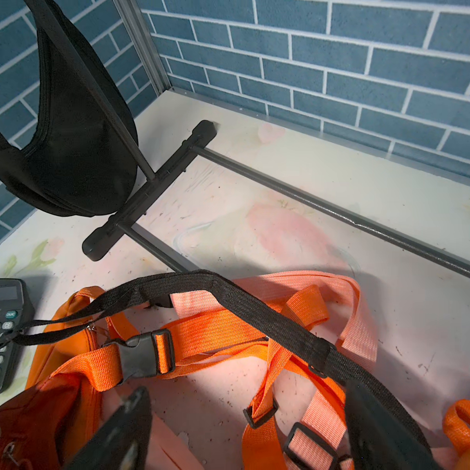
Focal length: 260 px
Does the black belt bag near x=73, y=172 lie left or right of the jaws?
left
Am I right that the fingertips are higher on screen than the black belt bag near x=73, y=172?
no
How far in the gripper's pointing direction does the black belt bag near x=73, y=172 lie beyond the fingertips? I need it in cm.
about 32 centimetres
